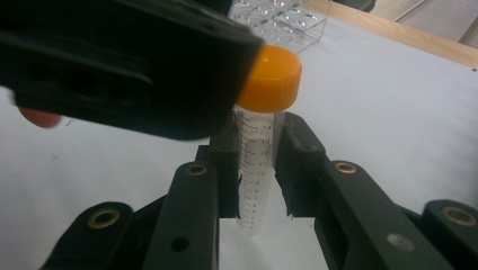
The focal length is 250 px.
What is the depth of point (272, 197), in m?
0.184
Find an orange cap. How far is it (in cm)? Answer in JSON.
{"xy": [267, 96], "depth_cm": 5.9}
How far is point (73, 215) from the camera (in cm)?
17.6
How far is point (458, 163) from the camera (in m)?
0.202
